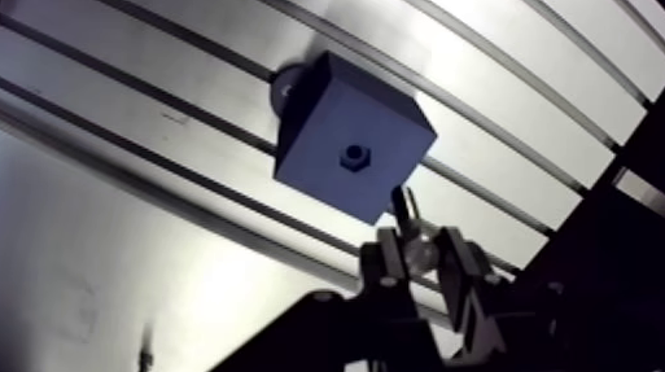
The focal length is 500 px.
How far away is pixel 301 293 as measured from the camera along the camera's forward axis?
428mm

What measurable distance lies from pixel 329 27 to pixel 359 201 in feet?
0.408

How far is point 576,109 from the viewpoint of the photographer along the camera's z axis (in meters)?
0.376

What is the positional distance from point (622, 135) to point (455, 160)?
0.519ft

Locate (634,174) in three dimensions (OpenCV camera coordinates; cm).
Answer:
(104.5, -4.6, 149.5)

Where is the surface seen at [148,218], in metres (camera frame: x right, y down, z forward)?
(-0.148, 0.026, 0.381)

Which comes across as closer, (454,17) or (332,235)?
(454,17)

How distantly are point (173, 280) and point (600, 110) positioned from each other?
393mm

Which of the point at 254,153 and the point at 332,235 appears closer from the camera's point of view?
the point at 254,153

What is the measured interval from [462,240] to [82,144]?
31.8cm

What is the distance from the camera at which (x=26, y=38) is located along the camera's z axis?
0.315m

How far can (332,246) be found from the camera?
0.420 meters

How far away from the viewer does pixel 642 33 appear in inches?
13.23

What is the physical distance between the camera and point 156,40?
32.7cm

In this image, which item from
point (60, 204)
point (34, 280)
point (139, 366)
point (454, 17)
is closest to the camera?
point (454, 17)

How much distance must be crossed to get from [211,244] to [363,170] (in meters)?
0.159

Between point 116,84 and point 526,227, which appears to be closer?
point 116,84

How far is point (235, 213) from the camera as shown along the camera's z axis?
40.0cm

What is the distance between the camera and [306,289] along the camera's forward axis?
1.396 ft

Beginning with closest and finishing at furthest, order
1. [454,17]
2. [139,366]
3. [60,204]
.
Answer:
[454,17], [60,204], [139,366]

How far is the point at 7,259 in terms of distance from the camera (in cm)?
39.3

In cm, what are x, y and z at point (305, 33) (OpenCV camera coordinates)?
(-1.9, -10.6, 33.3)

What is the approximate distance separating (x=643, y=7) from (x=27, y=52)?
486mm
